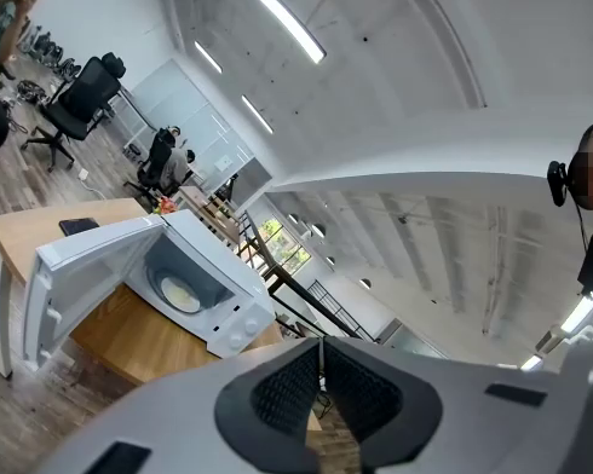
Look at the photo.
Quick one: depth of the point at (274, 373) (centimetres)? Tell me briefly.
Answer:
Roughly 6.6 cm.
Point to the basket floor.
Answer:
I'd need a view that shows the basket floor, and this one doesn't.
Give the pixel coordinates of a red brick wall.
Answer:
I'd need a view that shows the red brick wall, and this one doesn't.
